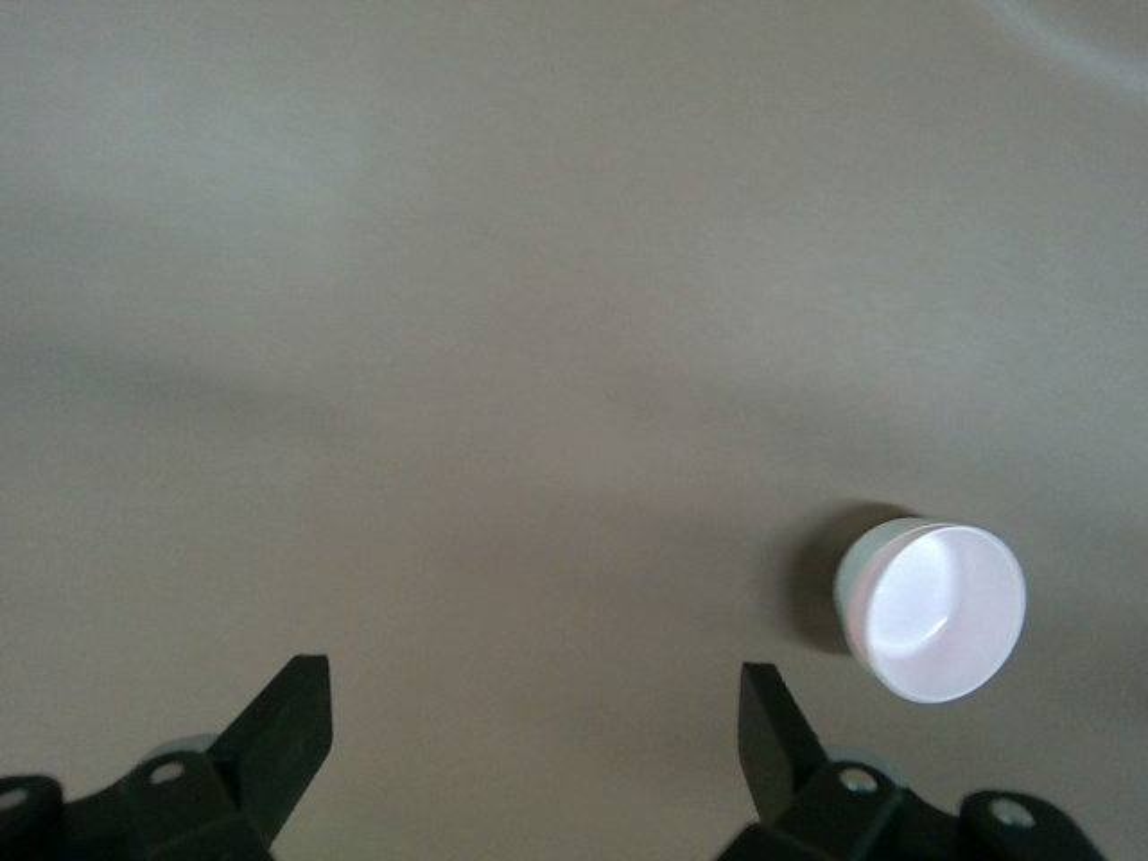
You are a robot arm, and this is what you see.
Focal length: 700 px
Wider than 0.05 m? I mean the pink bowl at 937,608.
yes
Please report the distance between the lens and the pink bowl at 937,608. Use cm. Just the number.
47
